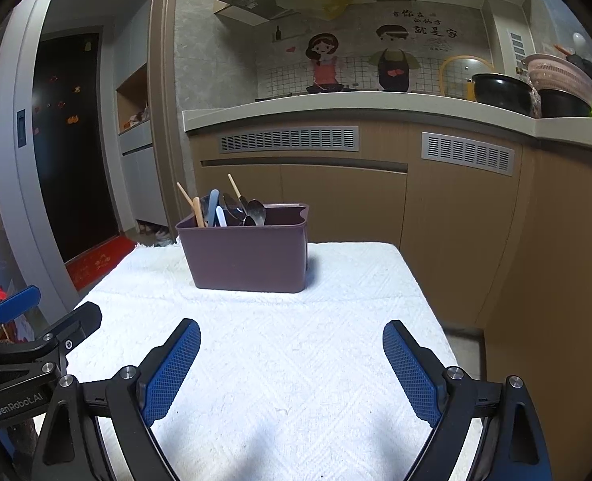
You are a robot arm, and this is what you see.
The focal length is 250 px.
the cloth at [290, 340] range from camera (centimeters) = 27
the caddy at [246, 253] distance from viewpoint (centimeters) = 33
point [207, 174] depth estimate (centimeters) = 107
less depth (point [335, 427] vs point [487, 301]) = point [335, 427]
